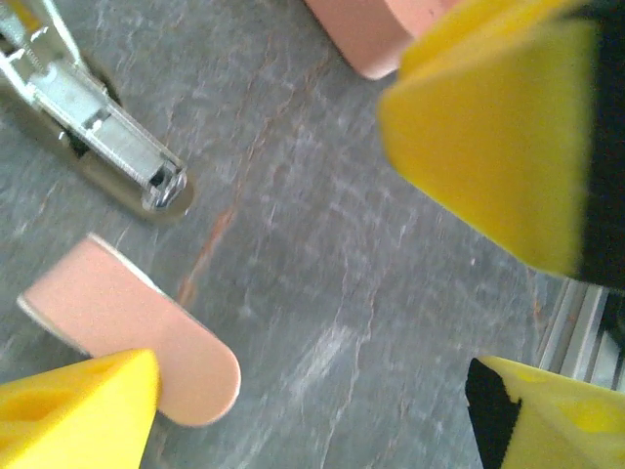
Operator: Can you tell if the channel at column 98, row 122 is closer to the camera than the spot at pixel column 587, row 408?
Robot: no
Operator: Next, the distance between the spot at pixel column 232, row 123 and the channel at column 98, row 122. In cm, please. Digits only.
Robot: 6.0
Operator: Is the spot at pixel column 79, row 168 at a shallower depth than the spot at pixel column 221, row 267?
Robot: yes
